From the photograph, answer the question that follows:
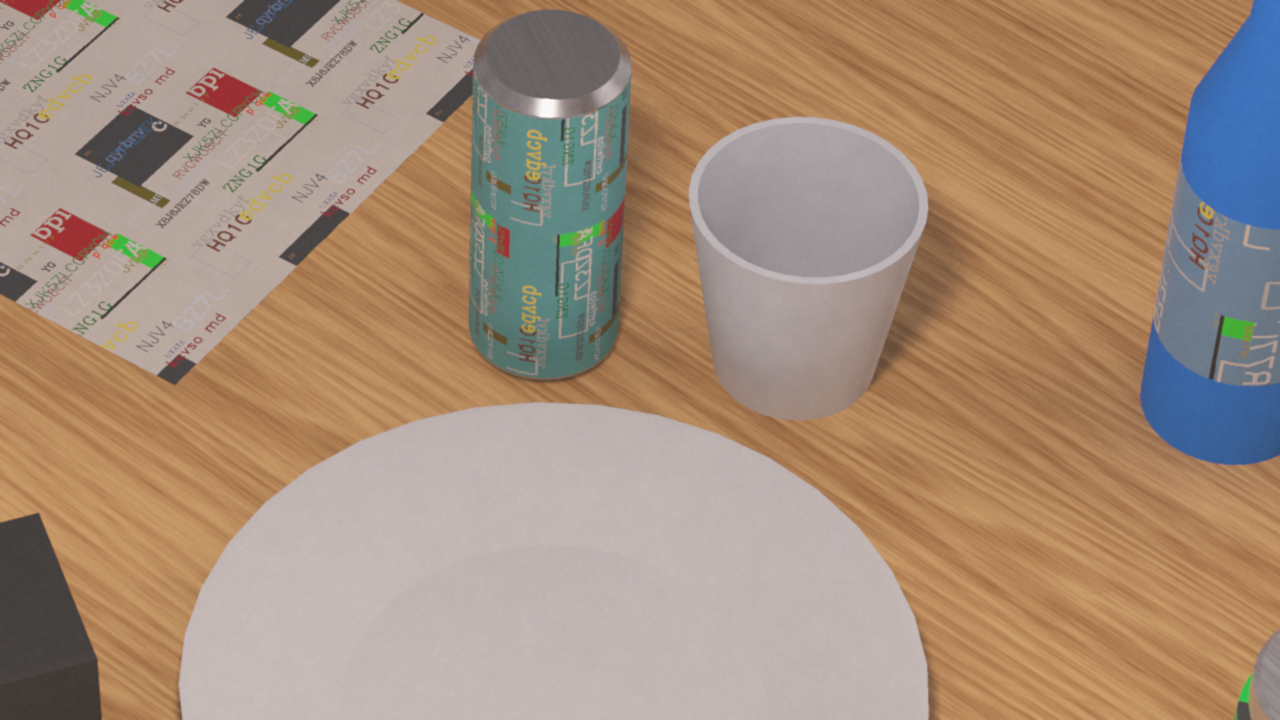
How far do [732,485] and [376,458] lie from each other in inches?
4.78

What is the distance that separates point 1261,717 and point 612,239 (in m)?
0.303

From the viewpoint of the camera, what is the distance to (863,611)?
4.882 ft

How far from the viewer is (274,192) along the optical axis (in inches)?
64.47

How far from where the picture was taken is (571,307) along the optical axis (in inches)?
60.95

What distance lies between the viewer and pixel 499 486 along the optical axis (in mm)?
1527

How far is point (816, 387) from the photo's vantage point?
155.4 centimetres

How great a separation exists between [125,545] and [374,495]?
0.282ft

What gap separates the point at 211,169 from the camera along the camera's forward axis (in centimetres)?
164.5

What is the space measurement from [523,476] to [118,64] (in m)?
0.265

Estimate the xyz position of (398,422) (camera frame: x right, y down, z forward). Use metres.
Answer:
(-0.084, 0.022, 1.561)

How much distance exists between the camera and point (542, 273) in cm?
153.4

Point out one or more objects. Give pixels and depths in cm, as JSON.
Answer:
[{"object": "cup", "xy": [802, 228], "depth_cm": 158.4}]

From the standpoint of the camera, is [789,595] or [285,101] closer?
[789,595]

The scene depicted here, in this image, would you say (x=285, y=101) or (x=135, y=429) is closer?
(x=135, y=429)

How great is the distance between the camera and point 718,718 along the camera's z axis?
1469mm

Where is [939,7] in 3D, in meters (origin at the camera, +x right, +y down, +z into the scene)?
(0.115, -0.135, 1.723)
